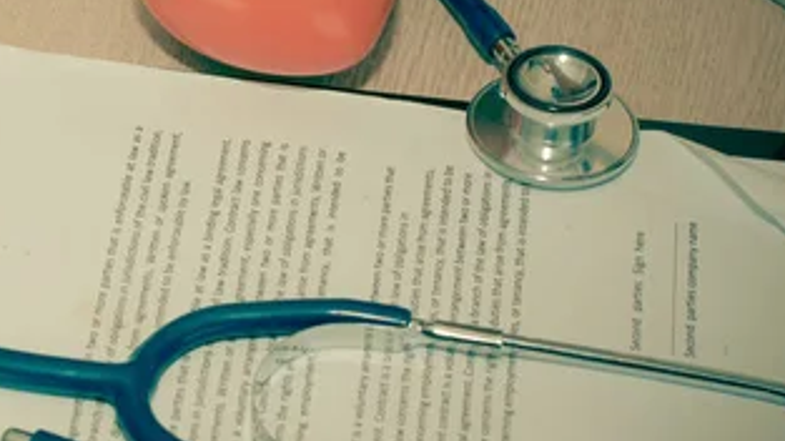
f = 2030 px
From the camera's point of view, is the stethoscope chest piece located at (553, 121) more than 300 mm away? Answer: yes
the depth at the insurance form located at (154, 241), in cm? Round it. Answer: Approximately 52 cm.
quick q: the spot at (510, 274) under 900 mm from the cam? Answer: yes
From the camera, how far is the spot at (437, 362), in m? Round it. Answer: It's 0.50 m away.
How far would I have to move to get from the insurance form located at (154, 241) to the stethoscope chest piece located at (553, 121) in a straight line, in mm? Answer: Straight line: 106 mm.
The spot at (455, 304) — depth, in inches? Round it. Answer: Roughly 20 in from the viewpoint.
